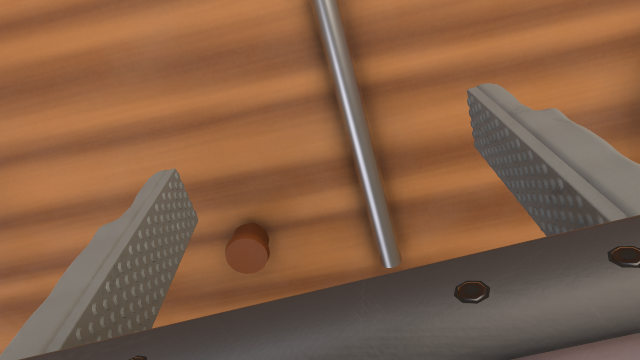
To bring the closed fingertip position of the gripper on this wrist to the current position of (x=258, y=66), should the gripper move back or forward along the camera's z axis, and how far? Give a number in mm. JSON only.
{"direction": "forward", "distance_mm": 118}

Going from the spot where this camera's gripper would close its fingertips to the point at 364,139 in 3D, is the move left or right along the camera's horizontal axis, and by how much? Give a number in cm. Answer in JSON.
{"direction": "right", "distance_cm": 2.6}

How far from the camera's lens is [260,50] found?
0.299 m

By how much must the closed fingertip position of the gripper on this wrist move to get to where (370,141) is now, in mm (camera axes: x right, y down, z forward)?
(30, -16, 125)

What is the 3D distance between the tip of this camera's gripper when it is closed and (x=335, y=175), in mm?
150

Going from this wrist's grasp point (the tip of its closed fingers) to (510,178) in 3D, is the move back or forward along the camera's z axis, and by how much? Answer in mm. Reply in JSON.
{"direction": "back", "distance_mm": 38}

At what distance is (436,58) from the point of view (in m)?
0.302

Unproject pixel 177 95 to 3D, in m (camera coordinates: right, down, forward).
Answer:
(-0.090, -0.054, 0.311)

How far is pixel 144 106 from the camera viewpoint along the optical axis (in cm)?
31.4

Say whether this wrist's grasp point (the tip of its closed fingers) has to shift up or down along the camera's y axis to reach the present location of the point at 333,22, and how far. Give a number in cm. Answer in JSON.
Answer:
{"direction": "up", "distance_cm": 8.1}

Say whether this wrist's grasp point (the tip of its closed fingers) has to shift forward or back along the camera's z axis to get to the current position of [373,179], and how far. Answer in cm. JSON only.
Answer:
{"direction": "forward", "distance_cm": 13.3}

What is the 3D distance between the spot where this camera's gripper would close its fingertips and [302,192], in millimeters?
156

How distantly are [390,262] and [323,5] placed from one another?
0.179 metres

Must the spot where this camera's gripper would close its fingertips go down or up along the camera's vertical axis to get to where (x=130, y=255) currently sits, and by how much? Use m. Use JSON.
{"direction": "down", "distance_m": 0.030}

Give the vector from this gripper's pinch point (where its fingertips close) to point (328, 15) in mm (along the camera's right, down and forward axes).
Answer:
(3, -84, 90)

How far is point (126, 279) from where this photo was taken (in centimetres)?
13.3

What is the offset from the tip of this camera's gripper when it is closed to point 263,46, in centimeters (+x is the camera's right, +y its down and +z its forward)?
(-3.6, -7.3, 11.3)

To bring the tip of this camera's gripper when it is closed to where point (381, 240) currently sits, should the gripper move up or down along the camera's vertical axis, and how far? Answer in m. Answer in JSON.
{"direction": "down", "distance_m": 0.050}
